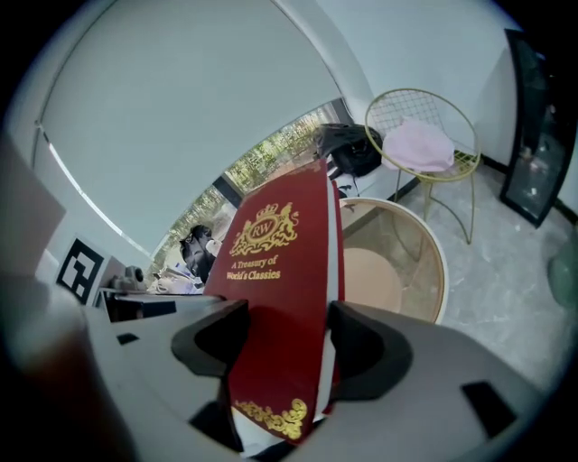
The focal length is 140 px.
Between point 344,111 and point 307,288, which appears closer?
point 307,288

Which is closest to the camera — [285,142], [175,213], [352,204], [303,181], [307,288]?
[307,288]

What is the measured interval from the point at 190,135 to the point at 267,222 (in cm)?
76.7

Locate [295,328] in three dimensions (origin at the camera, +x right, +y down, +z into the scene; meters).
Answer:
(0.005, 0.063, 0.079)

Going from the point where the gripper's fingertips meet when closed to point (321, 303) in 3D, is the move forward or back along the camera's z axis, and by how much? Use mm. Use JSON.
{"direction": "back", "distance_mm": 27}

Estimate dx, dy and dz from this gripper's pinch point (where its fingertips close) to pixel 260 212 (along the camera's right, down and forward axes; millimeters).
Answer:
(-23, -75, 37)

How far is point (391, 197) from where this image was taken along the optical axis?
0.794 meters

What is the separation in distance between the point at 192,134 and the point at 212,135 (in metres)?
0.105

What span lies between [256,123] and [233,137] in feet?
0.442

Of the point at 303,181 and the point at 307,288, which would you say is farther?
the point at 303,181

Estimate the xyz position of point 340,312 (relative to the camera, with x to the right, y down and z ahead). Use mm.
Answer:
(30, 46, 70)

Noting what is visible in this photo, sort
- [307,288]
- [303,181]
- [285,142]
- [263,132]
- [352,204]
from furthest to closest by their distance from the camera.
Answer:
[285,142], [263,132], [352,204], [303,181], [307,288]

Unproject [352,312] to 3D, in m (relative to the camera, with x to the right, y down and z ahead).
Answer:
(0.034, 0.043, 0.063)

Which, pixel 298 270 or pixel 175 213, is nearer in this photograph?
pixel 298 270

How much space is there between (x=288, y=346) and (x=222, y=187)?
843 millimetres

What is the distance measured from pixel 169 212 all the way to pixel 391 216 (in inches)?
44.22

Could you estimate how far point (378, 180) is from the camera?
0.691 meters

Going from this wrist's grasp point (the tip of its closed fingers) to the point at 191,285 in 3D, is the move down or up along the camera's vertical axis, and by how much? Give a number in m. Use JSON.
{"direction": "down", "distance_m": 0.331}

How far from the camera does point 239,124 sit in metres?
0.547

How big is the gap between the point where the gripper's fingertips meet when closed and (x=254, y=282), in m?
0.025

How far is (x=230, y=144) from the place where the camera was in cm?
59.4

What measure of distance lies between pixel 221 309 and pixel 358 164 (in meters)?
0.756

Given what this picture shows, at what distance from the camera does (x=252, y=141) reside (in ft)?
2.005

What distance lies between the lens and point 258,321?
0.093 metres

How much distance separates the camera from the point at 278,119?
0.579 m

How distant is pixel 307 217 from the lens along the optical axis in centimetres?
11.1

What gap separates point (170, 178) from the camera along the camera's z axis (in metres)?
0.584
